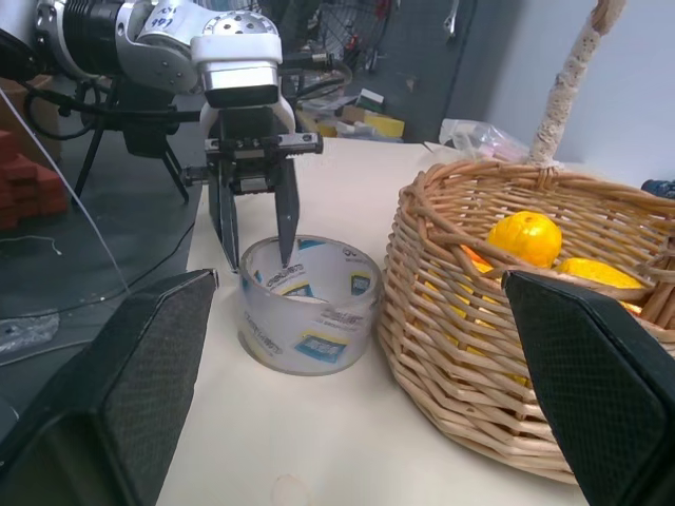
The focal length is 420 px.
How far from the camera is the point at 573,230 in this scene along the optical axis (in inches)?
13.06

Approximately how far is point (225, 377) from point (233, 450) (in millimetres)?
50

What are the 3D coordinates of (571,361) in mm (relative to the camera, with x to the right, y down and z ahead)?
(43, 20, 74)

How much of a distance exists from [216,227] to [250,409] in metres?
0.125

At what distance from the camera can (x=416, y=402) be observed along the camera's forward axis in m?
0.238

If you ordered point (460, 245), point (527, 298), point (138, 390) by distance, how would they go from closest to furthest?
point (138, 390) < point (527, 298) < point (460, 245)

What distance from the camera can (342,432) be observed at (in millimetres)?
221

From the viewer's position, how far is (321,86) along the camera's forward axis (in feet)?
0.979

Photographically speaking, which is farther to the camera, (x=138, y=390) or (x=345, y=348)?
(x=345, y=348)

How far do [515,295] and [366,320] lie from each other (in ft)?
0.492

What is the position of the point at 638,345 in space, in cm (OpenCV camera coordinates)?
(4.7, 1.4, 6.3)

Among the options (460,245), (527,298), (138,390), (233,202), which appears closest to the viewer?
(138,390)

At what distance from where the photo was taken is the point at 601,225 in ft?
1.055

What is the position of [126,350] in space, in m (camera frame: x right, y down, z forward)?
(-0.031, 0.015, 0.061)

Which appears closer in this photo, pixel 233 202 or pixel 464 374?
pixel 464 374

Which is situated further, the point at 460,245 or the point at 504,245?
the point at 504,245

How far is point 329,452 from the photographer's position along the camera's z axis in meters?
0.210

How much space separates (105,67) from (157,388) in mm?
329

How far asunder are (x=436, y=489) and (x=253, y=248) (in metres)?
0.168

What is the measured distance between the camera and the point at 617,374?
0.205ft

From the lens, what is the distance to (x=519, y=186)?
13.00 inches

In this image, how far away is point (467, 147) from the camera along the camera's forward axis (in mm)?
715

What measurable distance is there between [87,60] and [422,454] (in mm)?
354
